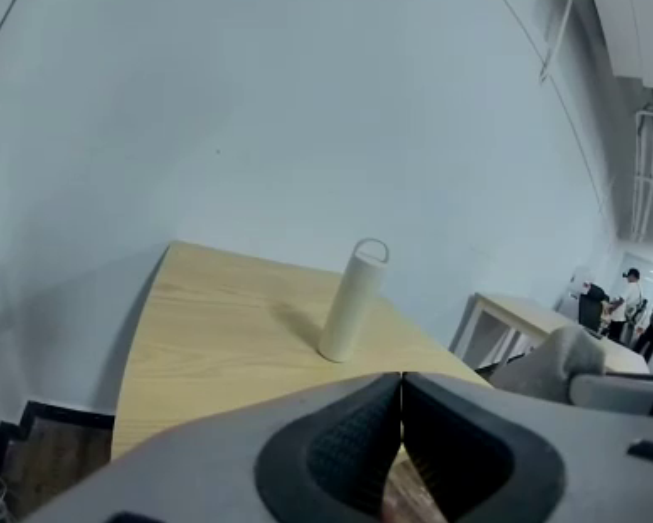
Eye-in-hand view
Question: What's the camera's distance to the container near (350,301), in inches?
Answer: 15 inches

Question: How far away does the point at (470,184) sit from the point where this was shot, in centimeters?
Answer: 93 centimeters

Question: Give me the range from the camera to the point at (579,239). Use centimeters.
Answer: 179 centimeters

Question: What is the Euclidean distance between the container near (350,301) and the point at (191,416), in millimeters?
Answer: 249 millimeters

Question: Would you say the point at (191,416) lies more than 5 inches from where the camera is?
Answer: Yes

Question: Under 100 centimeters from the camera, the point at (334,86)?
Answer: Yes

